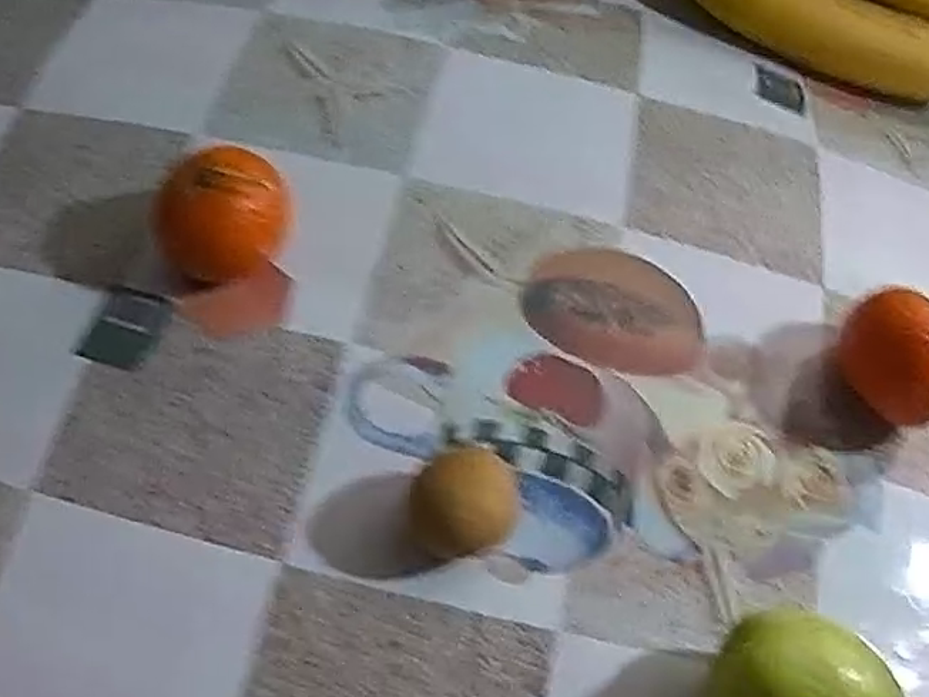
If you removed whichever of the orange at [225, 205] or the green fruit at [787, 662] is further right in the image, which would remain?

the orange

Tallying items from right to left across the image, does the orange at [225, 205] get tallied before the green fruit at [787, 662]?

no

